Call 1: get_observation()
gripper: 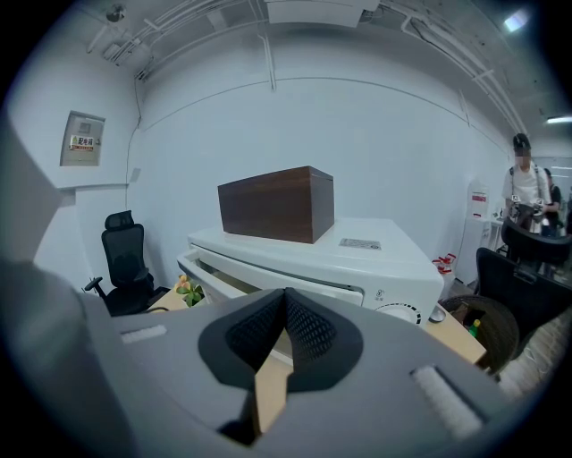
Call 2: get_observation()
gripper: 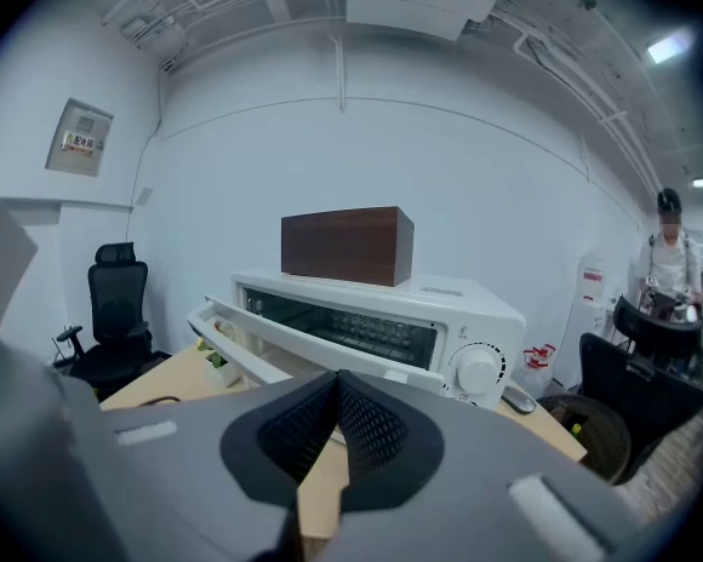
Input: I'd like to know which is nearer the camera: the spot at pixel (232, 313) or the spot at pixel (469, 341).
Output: spot at pixel (469, 341)
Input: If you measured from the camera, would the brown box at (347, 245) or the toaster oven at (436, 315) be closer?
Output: toaster oven
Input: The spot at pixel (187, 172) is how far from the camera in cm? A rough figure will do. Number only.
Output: 100
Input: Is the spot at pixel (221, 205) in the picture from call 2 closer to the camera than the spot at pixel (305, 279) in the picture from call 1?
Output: no
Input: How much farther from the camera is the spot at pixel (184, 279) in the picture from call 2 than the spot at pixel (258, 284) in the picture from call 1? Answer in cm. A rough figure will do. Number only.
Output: 97
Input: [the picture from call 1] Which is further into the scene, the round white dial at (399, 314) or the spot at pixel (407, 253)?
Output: spot at pixel (407, 253)
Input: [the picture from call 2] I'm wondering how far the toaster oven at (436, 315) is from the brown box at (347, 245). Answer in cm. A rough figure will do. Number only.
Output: 14
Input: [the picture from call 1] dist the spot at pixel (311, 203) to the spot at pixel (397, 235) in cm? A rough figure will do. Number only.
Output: 14
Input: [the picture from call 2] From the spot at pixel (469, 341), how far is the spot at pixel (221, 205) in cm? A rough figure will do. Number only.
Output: 145
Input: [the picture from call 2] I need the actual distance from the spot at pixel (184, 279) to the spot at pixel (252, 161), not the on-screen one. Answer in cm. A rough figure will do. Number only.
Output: 104
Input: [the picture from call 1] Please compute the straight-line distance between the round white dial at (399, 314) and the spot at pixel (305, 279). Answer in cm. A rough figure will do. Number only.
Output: 10
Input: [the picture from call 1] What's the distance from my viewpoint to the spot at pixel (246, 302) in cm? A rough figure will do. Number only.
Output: 8
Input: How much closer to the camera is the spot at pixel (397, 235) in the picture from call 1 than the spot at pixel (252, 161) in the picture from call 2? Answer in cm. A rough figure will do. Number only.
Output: 80
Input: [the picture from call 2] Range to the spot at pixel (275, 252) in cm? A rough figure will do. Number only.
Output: 107
